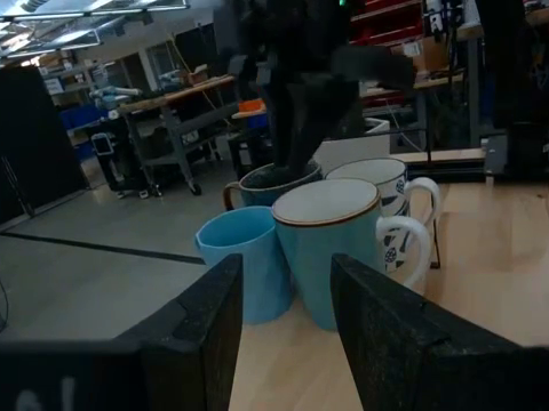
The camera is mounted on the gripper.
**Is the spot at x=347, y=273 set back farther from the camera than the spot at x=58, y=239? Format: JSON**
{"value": false}

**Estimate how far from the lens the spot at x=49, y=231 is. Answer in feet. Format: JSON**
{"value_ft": 12.4}

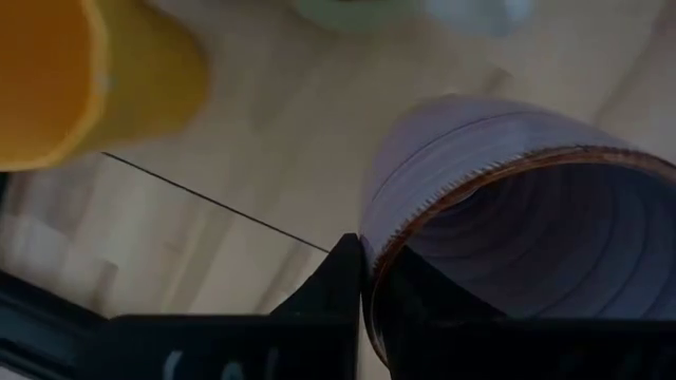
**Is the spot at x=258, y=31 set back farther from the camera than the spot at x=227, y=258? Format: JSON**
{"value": false}

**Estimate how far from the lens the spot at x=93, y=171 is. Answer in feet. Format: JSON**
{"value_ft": 0.9}

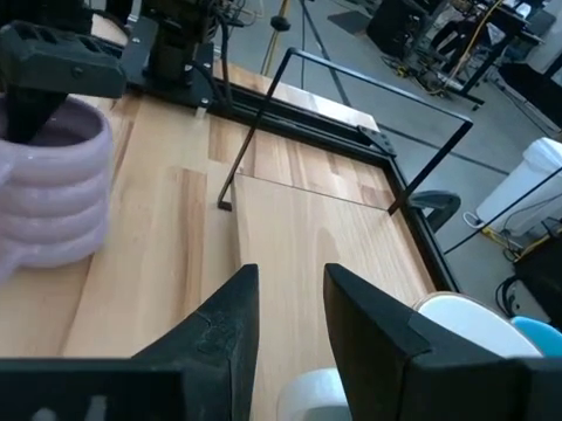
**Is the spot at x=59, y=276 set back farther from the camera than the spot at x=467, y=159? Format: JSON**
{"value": false}

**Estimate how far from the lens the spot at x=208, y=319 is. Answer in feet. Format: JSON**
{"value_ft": 0.2}

